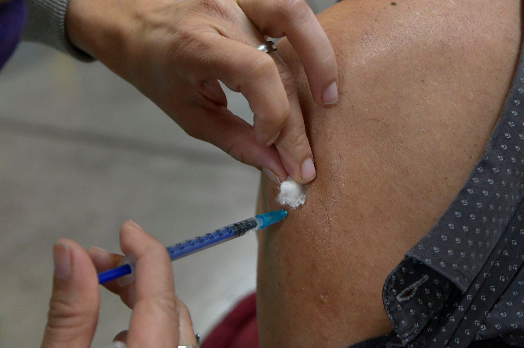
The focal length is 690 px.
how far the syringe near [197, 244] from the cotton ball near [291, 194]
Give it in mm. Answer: They're about 53 millimetres apart.
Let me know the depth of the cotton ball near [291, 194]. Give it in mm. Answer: Close to 345 millimetres.
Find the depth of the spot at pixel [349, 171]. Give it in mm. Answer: It's 335 millimetres away.
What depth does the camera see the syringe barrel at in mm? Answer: Depth: 349 millimetres.
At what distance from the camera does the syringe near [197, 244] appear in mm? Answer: Estimated at 341 millimetres.
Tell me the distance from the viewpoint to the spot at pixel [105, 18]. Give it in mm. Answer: Somewhere near 418 millimetres.
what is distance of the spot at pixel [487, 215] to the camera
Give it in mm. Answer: The spot at pixel [487, 215] sits about 312 millimetres away.
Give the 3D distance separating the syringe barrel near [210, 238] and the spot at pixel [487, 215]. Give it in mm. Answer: Just about 135 millimetres.
